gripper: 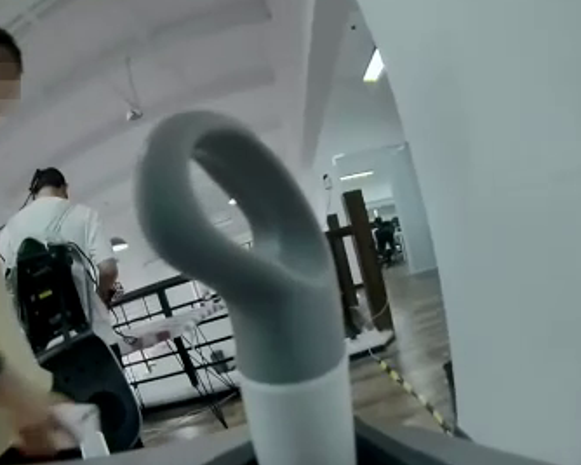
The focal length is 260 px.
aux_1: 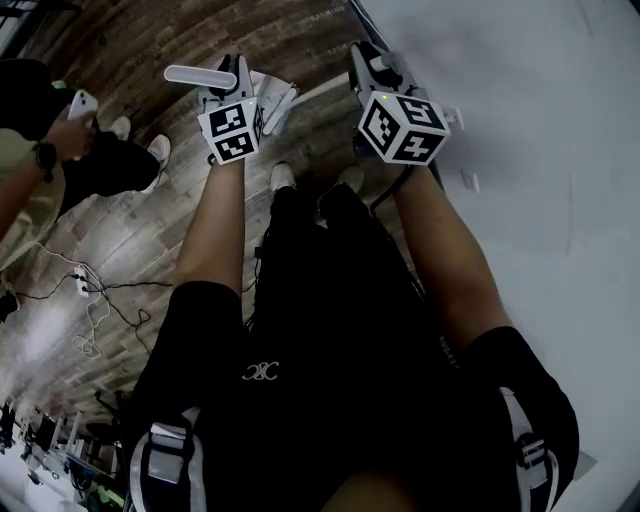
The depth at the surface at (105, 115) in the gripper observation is 3.59 metres.
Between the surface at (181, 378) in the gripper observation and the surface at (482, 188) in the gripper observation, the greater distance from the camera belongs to the surface at (181, 378) in the gripper observation.
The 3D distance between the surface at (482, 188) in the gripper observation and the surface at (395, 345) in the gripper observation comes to 1.67 metres.
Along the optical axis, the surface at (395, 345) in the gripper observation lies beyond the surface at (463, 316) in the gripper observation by 1.14 metres.
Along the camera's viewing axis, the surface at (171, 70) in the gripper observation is 3.30 metres out.
